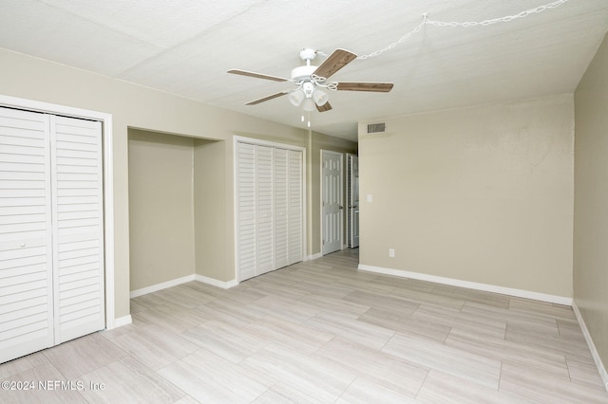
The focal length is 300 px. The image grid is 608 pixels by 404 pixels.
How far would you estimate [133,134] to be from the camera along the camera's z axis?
3729mm

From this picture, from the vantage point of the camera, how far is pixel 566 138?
134 inches

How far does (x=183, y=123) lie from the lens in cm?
352

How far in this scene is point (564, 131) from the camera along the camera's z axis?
11.2ft

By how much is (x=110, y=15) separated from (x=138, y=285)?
307 centimetres

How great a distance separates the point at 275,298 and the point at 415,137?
9.69ft

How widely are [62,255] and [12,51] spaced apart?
1.65 m

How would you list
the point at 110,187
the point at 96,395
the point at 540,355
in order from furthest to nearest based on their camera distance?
the point at 110,187
the point at 540,355
the point at 96,395

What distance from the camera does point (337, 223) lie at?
633cm

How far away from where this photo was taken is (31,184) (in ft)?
8.04

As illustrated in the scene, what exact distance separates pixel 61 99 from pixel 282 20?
206 cm

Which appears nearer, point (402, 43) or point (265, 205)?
point (402, 43)

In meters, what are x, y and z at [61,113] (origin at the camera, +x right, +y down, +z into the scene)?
(-2.06, -0.76, 2.58)

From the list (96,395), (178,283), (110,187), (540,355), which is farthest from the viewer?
(178,283)

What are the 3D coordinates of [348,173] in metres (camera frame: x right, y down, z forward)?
(0.97, -0.63, 6.63)

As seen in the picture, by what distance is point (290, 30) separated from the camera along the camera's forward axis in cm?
201

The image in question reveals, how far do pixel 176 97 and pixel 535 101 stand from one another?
163 inches

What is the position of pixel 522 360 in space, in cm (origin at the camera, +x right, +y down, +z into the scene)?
(168, 123, 234)

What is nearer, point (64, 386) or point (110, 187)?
point (64, 386)

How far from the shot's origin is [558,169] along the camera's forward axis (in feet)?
11.3

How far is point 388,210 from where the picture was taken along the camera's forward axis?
4641mm

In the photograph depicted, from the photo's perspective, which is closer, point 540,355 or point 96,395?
point 96,395

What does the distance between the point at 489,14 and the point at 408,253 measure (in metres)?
3.29
